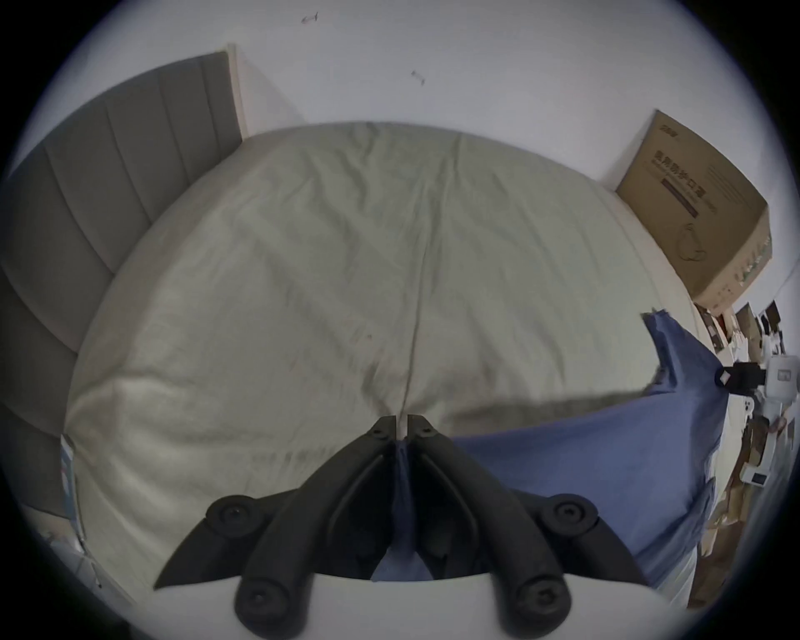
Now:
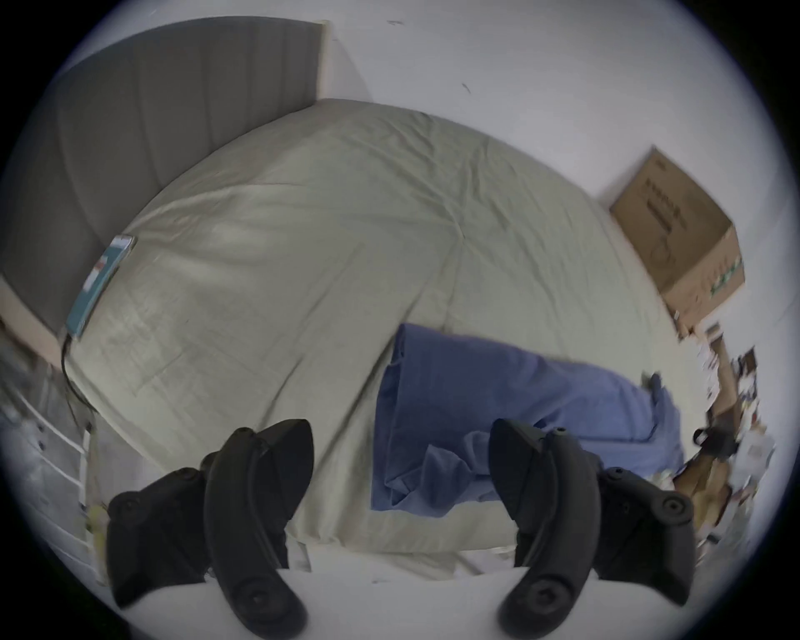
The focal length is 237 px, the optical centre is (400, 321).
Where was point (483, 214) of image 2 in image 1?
[444, 343]
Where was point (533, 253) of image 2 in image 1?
[544, 399]
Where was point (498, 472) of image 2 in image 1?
on the gripper
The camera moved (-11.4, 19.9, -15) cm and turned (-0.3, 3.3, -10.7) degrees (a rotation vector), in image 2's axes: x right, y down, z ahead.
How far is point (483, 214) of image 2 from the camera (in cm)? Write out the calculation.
Same point in image 1: (444, 343)
Lens distortion: too large to triangulate
Depth ≈ 34.9 cm
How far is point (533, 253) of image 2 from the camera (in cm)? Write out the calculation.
Same point in image 1: (544, 399)
Lens distortion: too large to triangulate
Depth ≈ 33.4 cm
